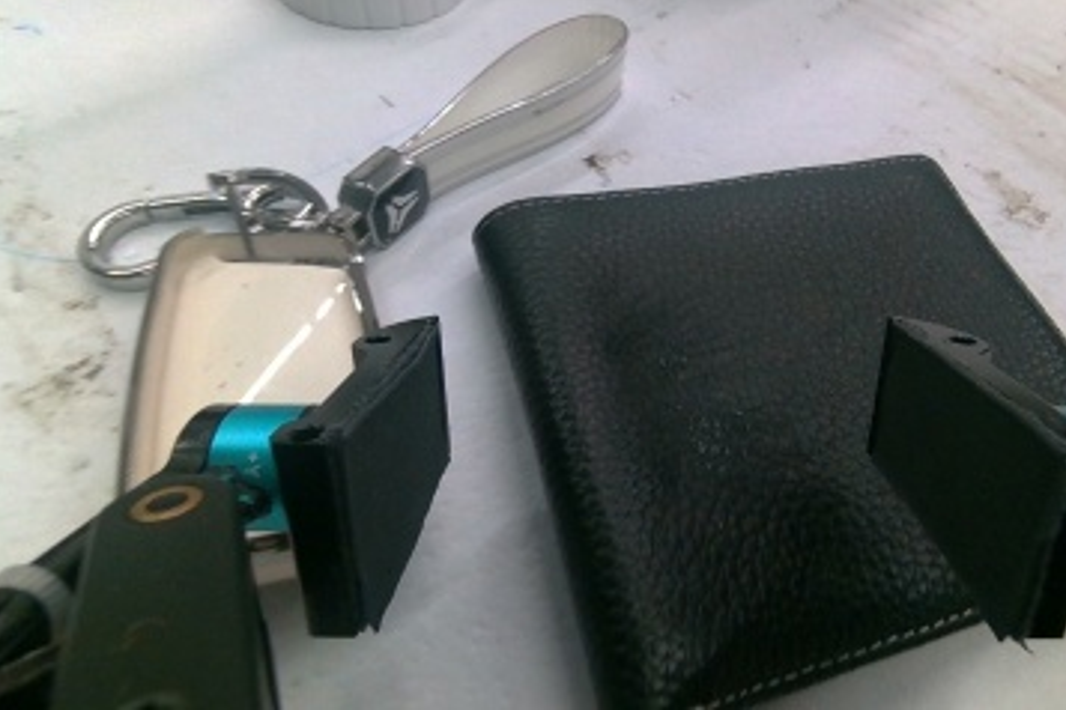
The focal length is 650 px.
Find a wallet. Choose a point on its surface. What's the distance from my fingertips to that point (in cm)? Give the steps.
Where the fingertips would meet: at (658, 395), depth ≈ 11.4 cm
Wallet: at (697, 299), depth ≈ 12.6 cm
Ahead = object depth - fingertip depth = 12.6 - 11.4 = 1.2 cm
Right of the fingertips ≈ 0.9 cm
Down from the fingertips ≈ -1.8 cm
Straight-line distance = √(ahead² + right² + down²) = √(1.2² + 0.9² + (-1.8)²) = 2.3 cm
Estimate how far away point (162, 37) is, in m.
0.174
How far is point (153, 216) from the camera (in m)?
0.139
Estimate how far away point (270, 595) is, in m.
0.090
